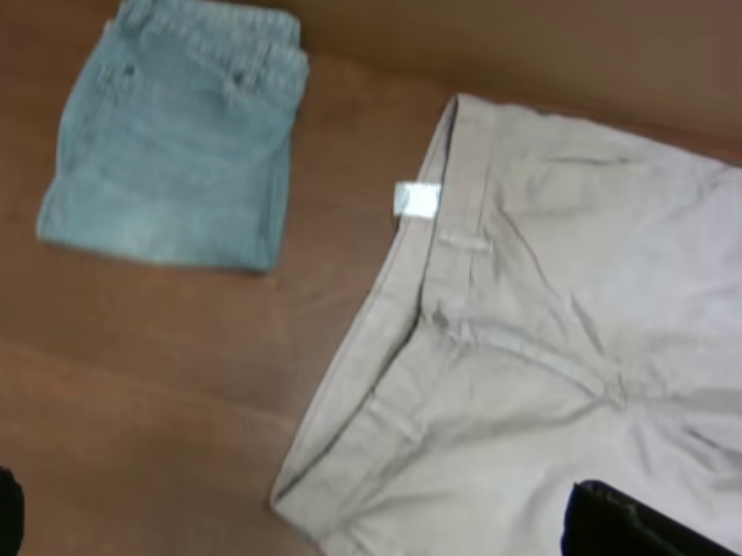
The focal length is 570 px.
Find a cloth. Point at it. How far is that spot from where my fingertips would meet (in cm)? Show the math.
Where the fingertips would meet: pixel (292, 501), depth ≈ 9.5 cm
Cloth: pixel (167, 190), depth ≈ 53.4 cm
Ahead = object depth − fingertip depth = 53.4 − 9.5 = 43.9 cm
Right of the fingertips ≈ -12.1 cm
Down from the fingertips ≈ -13.5 cm
Total distance = √(ahead² + right² + down²) = √(43.9² + (-12.1)² + (-13.5)²) = 47.5 cm
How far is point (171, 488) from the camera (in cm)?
48.8
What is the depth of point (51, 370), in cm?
51.3
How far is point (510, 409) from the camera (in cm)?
50.7
